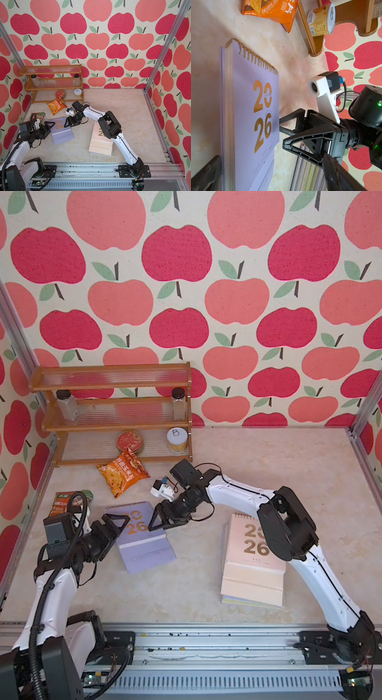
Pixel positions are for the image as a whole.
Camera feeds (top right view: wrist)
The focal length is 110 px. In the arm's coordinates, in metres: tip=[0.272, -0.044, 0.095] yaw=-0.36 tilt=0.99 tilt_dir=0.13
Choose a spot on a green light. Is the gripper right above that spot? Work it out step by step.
Green light: pixel (379, 104)
Spot straight below the gripper: (246, 148)
Offset right in the image ≈ 0.164 m
Offset up in the image ≈ 0.034 m
Image right, in the arm's axes = (cos(yaw), sin(yaw)) = (cos(-0.36), sin(-0.36)) = (0.936, -0.352)
Image up, in the arm's axes = (-sin(yaw), cos(yaw)) = (0.352, 0.936)
Move = offset right * image right + offset up * image up = 0.164 * (0.936, -0.352) + 0.034 * (0.352, 0.936) = (0.165, -0.026) m
New position = tip + move = (0.272, -0.044) + (0.165, -0.026) = (0.437, -0.070) m
Distance to move = sqrt(0.165^2 + (-0.026)^2) = 0.167 m
Lined up (within 0.02 m)? 0.167 >= 0.02, so no
